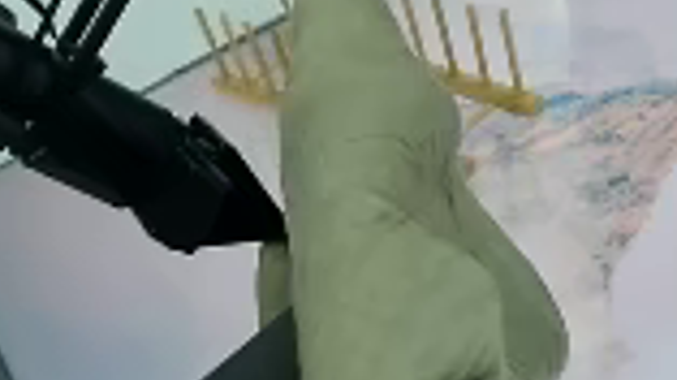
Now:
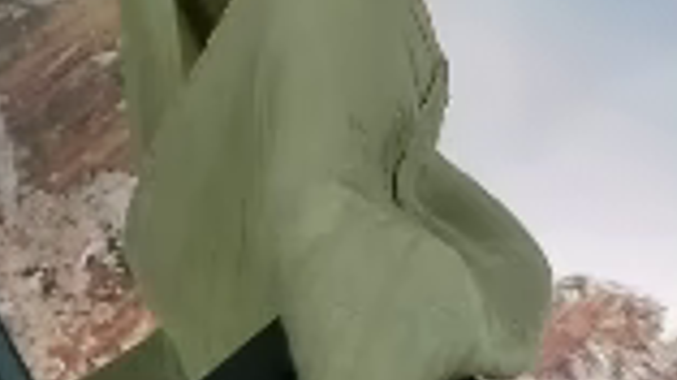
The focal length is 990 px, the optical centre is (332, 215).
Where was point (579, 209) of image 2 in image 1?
out of view
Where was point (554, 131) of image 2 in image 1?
[636, 357]
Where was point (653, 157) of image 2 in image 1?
out of view
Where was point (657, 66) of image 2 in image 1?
out of view
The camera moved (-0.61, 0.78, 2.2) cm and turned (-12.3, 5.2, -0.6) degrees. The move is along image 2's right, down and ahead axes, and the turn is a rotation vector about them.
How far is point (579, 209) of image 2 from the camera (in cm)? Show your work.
Match in image 1: out of view, so can't triangulate
Depth: about 60.3 cm
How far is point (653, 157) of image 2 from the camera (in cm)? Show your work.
Match in image 1: out of view, so can't triangulate
Depth: about 61.7 cm
